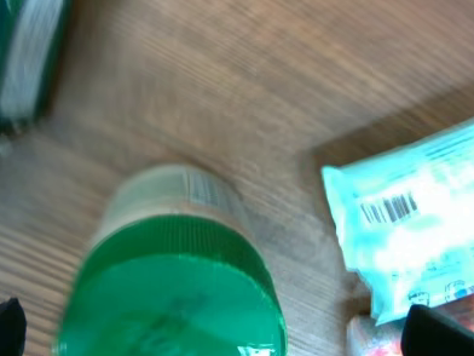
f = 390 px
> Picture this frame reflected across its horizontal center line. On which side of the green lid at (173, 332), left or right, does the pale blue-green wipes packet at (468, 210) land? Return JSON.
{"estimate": "right"}
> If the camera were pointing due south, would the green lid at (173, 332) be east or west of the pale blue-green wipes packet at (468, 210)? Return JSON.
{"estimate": "east"}
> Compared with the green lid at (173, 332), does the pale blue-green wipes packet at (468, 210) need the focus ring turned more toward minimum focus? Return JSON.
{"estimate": "no"}
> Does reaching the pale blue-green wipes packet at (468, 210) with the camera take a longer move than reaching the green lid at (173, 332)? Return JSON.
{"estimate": "yes"}
